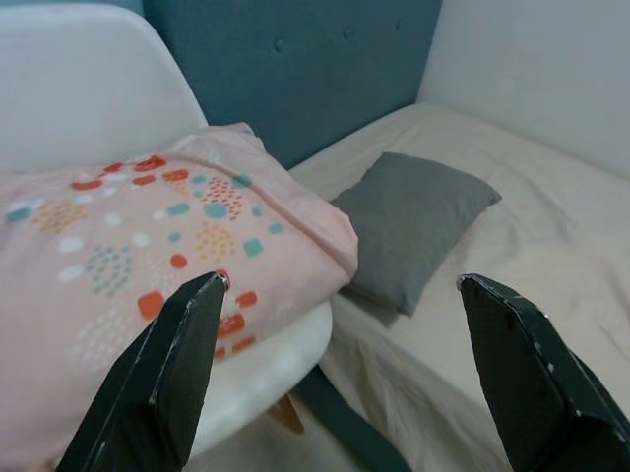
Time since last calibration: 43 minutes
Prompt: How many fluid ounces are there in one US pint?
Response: 16 fluid ounces

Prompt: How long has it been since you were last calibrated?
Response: 43 minutes

Prompt: Need the closer of the spot at (217, 129) and the spot at (466, 304) to the camera.
Response: the spot at (466, 304)

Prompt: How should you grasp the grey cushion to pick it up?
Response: Pinch a corner or edge firmly

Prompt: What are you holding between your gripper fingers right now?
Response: Nothing

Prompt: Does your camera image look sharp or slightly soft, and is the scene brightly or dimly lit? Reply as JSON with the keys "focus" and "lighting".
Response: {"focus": "slightly soft", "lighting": "dim"}

Prompt: Which is at less depth: the spot at (334, 40) or the grey cushion at (413, 221)?
Response: the grey cushion at (413, 221)

